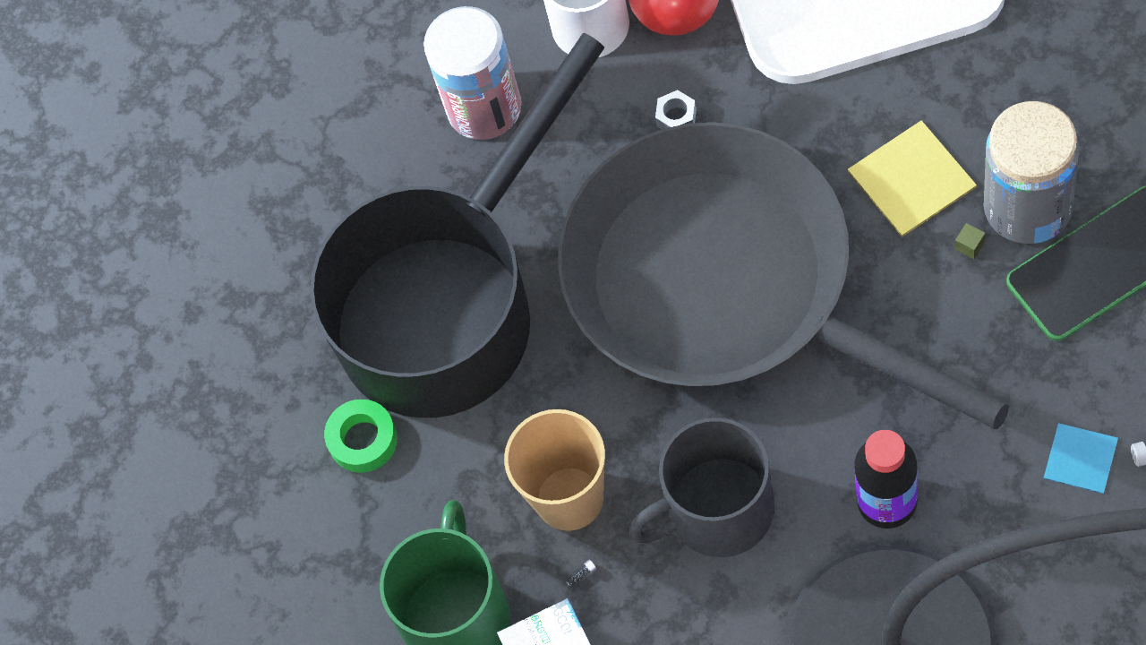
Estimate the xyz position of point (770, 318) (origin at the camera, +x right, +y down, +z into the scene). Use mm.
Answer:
(163, -3, 2205)

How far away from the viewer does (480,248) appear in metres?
2.263

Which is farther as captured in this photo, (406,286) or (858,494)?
(406,286)

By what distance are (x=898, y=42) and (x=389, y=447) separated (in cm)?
56.1

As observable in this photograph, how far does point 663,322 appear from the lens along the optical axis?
221.5cm

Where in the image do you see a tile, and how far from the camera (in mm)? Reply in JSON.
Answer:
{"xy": [911, 178], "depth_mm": 2241}

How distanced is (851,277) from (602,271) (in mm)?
208

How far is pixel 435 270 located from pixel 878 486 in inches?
17.50

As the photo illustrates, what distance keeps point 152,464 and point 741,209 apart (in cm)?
53.8

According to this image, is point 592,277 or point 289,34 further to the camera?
point 289,34

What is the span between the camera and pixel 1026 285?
218.5cm

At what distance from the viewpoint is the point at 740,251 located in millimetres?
2233

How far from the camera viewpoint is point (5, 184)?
7.714ft

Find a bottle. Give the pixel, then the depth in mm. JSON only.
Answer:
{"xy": [886, 480], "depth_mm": 2042}

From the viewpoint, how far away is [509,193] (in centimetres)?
228.7

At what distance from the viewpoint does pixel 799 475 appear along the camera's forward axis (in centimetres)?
215.1

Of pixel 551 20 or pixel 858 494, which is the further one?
pixel 551 20

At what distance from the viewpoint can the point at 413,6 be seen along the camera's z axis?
7.789 ft

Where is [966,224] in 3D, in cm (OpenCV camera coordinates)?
(32.5, -8.1, 220.3)
